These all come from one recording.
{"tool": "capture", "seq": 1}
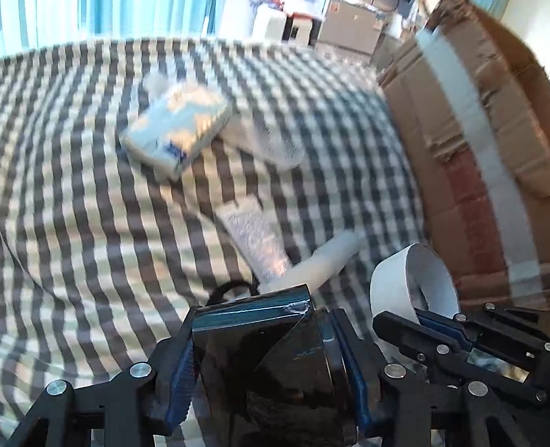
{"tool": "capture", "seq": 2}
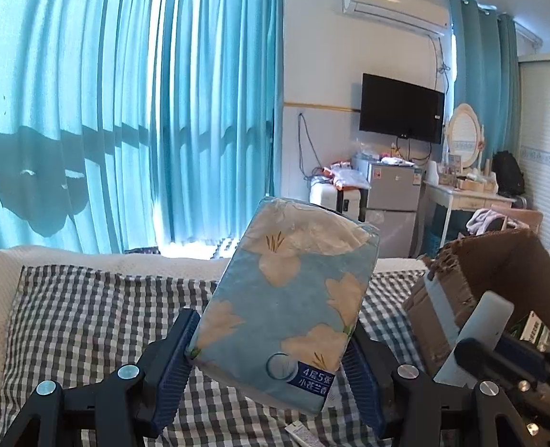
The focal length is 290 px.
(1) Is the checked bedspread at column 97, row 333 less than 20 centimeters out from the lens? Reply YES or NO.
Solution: NO
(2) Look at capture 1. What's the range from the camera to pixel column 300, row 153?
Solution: about 23.9 centimeters
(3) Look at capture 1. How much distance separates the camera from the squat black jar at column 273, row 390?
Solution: about 8.7 centimeters
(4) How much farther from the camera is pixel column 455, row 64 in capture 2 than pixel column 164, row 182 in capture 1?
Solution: 169.7 centimeters
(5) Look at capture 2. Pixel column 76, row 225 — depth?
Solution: about 98.1 centimeters
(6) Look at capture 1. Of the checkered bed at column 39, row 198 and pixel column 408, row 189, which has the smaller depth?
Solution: the checkered bed at column 39, row 198
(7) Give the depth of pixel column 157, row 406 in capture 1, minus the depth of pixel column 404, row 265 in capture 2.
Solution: -55.9 centimeters
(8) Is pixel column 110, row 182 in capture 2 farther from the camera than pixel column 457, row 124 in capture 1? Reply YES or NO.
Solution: YES
